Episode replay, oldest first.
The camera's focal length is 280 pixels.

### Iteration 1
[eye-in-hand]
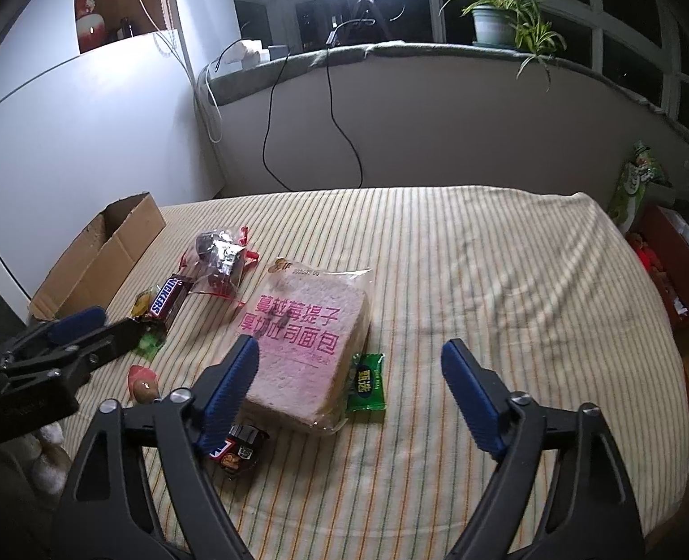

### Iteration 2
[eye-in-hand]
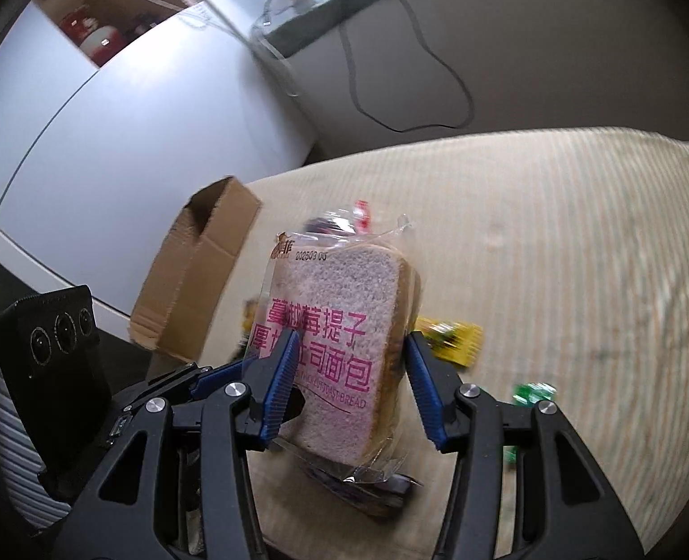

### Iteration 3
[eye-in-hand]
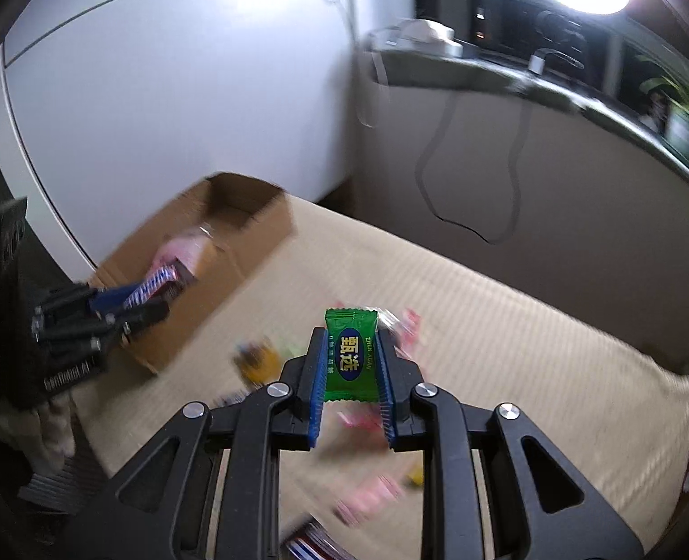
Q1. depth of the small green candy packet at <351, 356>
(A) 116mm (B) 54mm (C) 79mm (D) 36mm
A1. (A) 116mm

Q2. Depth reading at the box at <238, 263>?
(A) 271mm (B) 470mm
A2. (A) 271mm

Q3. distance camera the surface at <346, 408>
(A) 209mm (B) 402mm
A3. (A) 209mm

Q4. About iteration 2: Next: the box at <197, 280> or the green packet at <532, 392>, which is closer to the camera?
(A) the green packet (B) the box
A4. (A) the green packet

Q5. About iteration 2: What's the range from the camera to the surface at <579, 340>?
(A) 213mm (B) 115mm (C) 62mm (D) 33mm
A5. (B) 115mm

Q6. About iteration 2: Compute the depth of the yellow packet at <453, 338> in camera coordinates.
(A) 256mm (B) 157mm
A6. (B) 157mm

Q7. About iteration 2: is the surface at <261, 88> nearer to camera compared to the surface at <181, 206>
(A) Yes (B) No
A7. (B) No

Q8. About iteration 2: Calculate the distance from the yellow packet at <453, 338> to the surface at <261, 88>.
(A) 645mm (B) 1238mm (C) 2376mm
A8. (A) 645mm

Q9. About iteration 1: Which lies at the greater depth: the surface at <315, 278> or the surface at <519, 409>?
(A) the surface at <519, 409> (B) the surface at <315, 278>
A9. (B) the surface at <315, 278>

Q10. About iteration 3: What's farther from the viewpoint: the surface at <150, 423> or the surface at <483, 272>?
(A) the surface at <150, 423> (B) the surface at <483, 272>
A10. (B) the surface at <483, 272>

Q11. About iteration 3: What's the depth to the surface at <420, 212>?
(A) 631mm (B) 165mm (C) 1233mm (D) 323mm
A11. (A) 631mm

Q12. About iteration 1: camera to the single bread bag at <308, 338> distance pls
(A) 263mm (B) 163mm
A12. (B) 163mm

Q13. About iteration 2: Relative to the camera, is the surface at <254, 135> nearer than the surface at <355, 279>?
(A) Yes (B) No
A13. (B) No

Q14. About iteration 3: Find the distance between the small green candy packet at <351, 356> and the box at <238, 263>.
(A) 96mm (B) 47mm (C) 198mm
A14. (C) 198mm

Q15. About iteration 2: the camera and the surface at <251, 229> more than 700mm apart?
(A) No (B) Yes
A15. (A) No

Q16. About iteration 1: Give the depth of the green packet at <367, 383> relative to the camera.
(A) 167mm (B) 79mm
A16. (A) 167mm

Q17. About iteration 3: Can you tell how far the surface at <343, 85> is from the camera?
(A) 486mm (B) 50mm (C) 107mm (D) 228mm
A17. (A) 486mm

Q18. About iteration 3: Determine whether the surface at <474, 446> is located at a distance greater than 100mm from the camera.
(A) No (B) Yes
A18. (A) No

